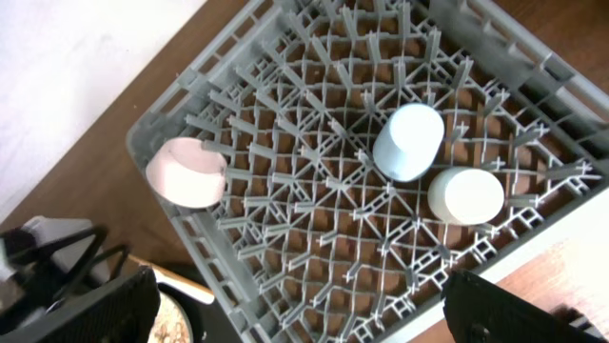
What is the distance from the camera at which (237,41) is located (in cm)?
47.8

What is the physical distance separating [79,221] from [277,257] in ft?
1.40

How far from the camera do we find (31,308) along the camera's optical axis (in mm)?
340

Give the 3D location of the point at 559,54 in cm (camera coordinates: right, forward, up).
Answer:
(33.3, 39.6, 15.0)

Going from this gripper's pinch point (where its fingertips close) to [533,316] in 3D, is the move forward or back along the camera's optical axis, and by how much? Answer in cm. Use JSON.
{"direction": "back", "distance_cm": 3.2}

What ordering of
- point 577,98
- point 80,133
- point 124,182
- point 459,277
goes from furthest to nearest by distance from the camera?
point 80,133 > point 124,182 > point 577,98 > point 459,277

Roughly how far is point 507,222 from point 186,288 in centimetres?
50.1

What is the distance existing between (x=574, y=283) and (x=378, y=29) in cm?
42.4

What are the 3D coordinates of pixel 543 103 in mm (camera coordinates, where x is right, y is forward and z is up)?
(301, 380, 84)

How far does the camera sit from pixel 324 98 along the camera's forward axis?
1.570ft

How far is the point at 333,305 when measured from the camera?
45.7cm

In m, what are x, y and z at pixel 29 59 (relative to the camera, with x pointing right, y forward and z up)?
(-0.435, 0.489, 0.178)

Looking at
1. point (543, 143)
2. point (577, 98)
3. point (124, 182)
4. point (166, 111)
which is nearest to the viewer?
point (577, 98)

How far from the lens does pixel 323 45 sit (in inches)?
19.24

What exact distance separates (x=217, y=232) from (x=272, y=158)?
0.15m

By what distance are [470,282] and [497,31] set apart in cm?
41.0

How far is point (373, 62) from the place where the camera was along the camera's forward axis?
0.46 m

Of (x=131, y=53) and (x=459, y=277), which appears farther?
(x=131, y=53)

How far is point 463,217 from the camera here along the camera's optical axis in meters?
0.33

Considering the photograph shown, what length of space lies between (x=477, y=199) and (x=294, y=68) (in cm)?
33.4

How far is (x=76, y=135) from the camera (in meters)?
0.67

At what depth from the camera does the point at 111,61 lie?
578 millimetres

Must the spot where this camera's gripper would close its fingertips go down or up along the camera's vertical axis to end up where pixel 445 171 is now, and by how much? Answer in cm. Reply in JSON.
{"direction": "up", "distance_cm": 3.4}

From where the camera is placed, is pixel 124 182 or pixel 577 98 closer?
pixel 577 98

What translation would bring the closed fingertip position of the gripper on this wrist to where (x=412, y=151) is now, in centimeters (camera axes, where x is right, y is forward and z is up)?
(11.8, 23.3, 5.6)

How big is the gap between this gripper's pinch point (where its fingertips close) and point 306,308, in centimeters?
40.6

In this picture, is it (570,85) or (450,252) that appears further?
(450,252)
